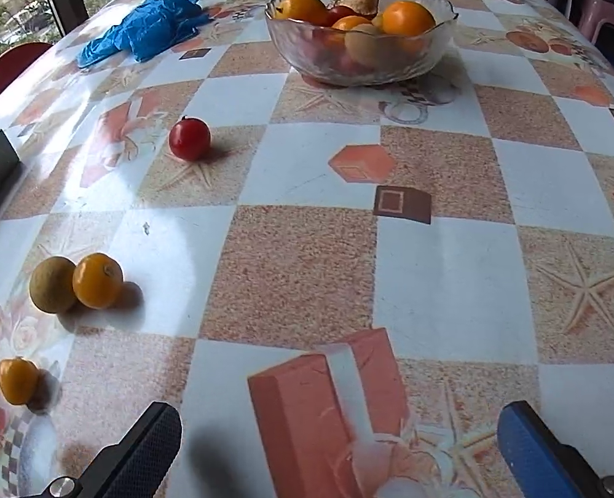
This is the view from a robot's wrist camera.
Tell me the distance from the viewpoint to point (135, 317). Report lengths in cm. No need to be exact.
Approximately 14 centimeters.

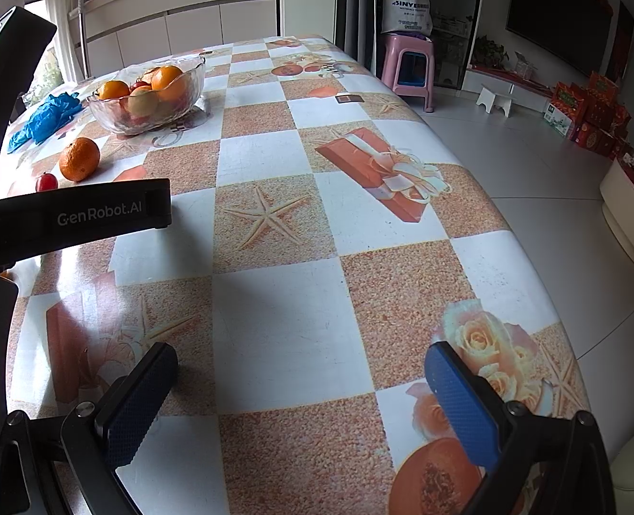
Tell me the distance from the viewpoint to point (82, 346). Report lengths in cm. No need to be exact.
Approximately 10 centimeters.

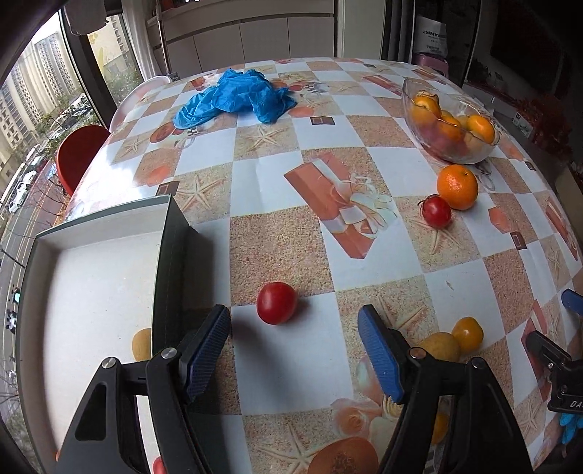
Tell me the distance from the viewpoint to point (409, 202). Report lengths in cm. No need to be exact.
Approximately 16 centimeters.

